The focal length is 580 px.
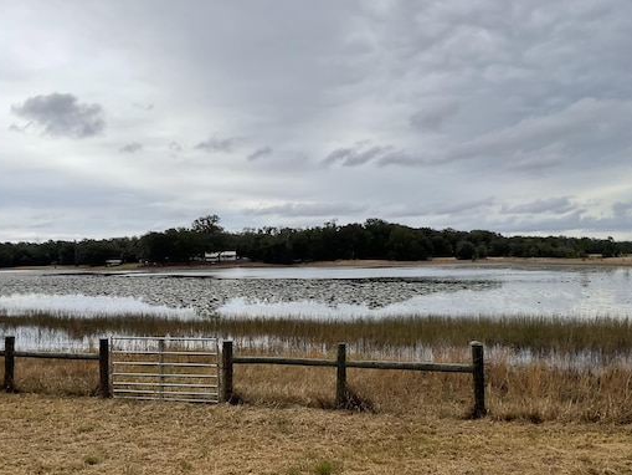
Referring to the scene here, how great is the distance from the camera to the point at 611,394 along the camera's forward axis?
32.7 feet

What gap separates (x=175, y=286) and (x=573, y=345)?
143 ft

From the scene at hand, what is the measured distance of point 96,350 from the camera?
1781 cm

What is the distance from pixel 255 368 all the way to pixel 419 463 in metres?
7.69

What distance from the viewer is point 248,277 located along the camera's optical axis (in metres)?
73.9

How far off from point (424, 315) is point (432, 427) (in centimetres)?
1854

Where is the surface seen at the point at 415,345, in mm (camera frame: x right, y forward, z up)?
(3357, 19584, -3653)

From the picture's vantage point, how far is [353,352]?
18905 millimetres

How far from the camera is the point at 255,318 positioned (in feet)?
83.5

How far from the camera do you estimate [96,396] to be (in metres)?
10.4

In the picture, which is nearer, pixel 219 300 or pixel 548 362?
pixel 548 362

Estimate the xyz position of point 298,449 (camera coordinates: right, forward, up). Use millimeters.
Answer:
(-220, 7203, -2671)

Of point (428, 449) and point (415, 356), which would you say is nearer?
point (428, 449)

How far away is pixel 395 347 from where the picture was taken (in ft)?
63.5

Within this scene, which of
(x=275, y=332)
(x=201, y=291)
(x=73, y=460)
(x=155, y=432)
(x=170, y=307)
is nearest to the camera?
(x=73, y=460)

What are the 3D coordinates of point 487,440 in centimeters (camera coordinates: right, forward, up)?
(226, 760, -268)

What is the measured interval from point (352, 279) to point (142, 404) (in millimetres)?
56418

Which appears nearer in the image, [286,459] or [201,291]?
[286,459]

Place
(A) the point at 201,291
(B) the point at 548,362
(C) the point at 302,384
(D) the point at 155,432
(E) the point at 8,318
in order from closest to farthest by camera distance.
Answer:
(D) the point at 155,432, (C) the point at 302,384, (B) the point at 548,362, (E) the point at 8,318, (A) the point at 201,291

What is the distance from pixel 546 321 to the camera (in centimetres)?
2281

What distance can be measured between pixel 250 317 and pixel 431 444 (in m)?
19.4

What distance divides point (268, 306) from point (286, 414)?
25158mm

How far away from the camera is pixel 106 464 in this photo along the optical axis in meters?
6.54
